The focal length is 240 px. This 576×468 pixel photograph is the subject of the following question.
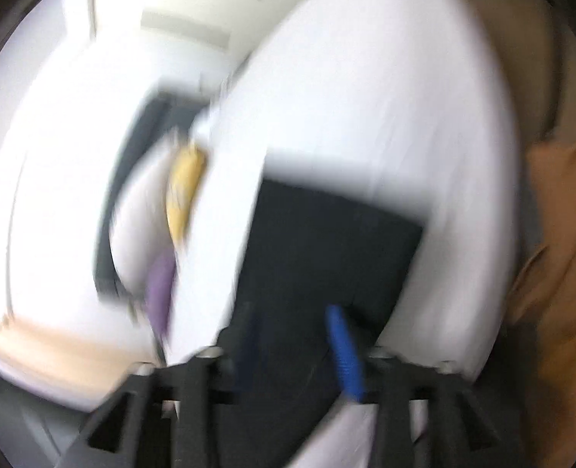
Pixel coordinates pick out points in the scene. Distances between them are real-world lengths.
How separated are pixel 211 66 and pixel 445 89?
3070 mm

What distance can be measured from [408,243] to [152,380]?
5.25 inches

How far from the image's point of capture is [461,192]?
3.79 inches

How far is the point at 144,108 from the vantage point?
70.96 inches

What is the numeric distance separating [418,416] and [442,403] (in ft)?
0.15

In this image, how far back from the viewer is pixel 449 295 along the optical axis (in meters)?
0.09

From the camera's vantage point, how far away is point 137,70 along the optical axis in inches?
69.53

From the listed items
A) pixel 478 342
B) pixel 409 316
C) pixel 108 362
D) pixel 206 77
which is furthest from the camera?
pixel 206 77

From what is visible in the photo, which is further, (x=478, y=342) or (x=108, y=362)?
(x=108, y=362)

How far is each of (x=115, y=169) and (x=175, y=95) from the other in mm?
965

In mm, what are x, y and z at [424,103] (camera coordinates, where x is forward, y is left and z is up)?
(126, -95, 93)

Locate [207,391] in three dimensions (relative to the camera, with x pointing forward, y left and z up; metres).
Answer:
(0.058, 0.025, -0.048)

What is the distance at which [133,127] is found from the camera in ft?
5.82

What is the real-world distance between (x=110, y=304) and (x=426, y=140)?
278.5cm

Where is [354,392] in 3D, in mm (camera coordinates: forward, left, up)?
(65, -23, -54)

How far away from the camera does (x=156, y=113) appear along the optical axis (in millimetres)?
1874

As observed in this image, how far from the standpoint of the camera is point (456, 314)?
0.08m

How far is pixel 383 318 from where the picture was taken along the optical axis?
4.57 inches

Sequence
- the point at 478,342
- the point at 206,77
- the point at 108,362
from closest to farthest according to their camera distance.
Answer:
the point at 478,342 → the point at 108,362 → the point at 206,77

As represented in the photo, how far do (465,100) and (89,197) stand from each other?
8.740ft

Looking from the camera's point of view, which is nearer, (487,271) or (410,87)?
(487,271)

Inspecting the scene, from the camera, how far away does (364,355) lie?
0.08m

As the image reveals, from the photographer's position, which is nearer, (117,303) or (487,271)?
(487,271)
